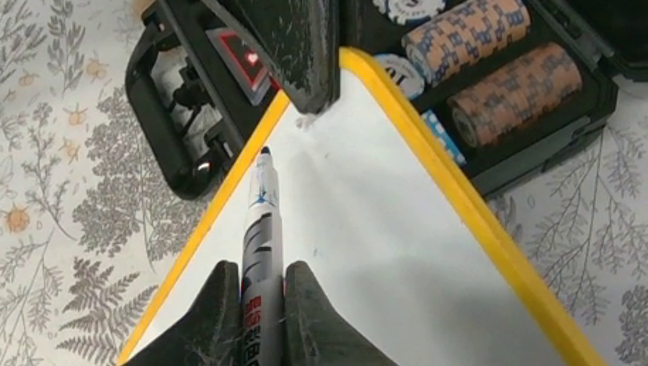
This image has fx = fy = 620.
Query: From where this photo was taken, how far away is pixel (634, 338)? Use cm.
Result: about 36.5 centimeters
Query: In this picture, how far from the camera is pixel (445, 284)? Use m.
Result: about 0.170 meters
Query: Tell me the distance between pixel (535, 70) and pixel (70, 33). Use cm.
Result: about 38.0 centimeters
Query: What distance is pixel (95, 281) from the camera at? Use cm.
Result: about 42.5 centimeters
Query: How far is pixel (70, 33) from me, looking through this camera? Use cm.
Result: about 51.8 centimeters
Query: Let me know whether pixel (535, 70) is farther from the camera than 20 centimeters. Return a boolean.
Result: true
